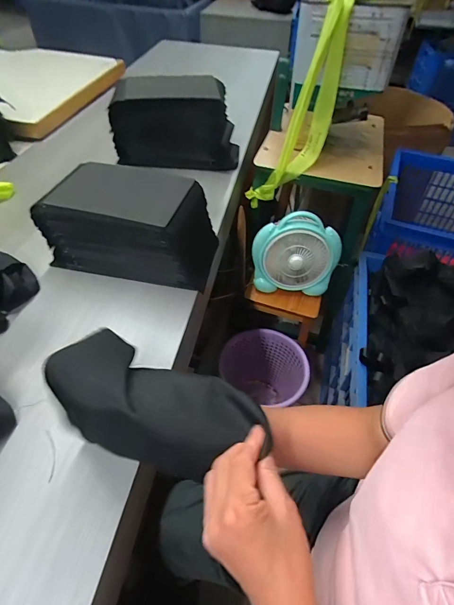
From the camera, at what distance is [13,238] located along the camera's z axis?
938 millimetres

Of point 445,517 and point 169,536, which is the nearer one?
point 445,517

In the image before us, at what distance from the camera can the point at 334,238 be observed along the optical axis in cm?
92.9

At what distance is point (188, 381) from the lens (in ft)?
1.204

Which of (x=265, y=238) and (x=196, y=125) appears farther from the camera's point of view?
(x=265, y=238)

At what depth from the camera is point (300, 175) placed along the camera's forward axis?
0.915m

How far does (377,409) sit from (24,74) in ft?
5.484

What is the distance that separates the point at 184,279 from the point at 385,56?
682 millimetres

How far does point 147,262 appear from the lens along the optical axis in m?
0.621

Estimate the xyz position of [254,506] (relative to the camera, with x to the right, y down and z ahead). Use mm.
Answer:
(20, 153, 261)

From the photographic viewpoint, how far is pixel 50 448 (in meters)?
0.454

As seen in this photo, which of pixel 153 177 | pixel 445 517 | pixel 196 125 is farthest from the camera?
pixel 196 125

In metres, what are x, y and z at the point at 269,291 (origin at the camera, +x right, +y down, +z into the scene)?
(0.125, -0.033, 1.032)

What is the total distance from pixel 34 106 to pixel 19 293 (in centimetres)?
124.9

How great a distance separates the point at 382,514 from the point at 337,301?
4.074 ft

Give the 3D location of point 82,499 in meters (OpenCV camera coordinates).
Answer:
(-0.177, 0.241, 0.427)

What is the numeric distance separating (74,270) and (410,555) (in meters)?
0.630

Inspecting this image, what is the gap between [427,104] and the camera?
1539mm

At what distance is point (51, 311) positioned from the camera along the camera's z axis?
612 millimetres

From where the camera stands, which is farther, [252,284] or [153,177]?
[252,284]

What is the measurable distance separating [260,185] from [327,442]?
76.7 cm

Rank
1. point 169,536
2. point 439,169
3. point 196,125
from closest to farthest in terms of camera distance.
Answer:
point 169,536
point 196,125
point 439,169

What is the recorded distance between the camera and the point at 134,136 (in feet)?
2.840
